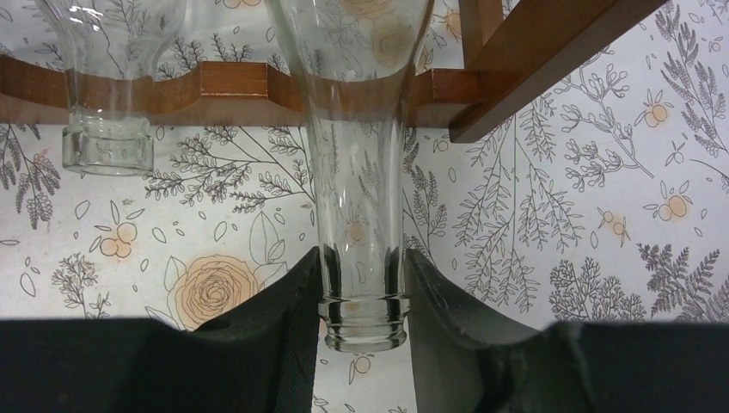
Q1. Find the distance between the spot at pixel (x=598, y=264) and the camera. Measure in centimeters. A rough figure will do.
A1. 21 cm

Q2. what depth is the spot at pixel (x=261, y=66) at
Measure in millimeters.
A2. 150 mm

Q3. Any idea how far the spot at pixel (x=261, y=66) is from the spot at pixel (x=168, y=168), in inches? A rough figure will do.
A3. 3 in

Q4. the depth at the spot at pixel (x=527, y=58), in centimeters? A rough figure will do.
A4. 13 cm

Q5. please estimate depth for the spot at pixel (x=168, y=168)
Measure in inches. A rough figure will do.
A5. 7 in

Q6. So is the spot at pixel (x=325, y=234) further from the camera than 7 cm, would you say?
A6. yes

